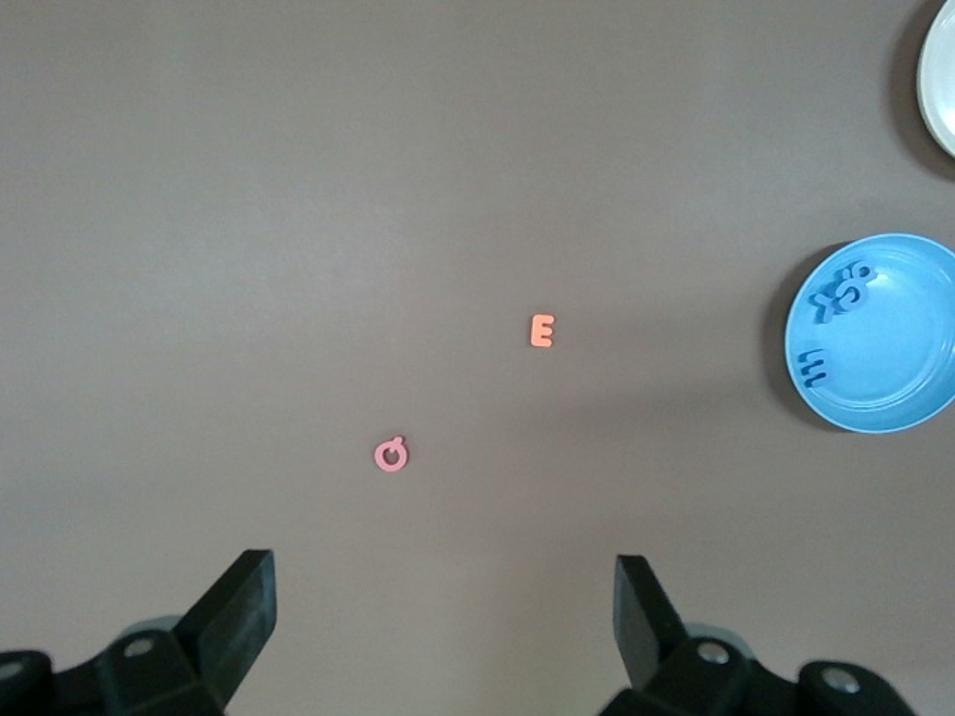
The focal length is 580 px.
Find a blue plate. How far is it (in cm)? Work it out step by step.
Position in the image: (897, 373)
Endpoints: (869, 237), (869, 433)
Apparent size = 433 - 237 = 196 px
True size: about 19.5 cm
Depth = focal length * true size / apparent size = 580 * 19.5 / 196 = 57.7 cm
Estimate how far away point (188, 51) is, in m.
0.547
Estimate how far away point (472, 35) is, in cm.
54.7
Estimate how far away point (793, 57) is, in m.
0.551
